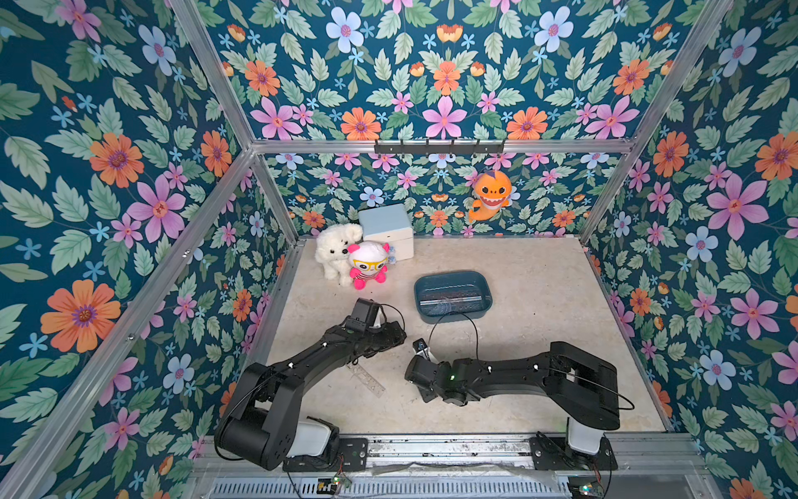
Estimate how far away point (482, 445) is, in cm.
76.7
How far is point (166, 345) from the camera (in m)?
0.681
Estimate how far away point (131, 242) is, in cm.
59.2
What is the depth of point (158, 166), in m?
0.656
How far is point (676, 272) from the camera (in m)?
0.826
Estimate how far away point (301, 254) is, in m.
1.187
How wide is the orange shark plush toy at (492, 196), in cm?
11.2
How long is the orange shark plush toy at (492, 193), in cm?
17.5
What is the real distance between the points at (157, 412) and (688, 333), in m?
1.276
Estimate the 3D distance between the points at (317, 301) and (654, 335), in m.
1.063
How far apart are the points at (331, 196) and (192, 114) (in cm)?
45.5
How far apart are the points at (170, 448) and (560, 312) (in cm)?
110.3
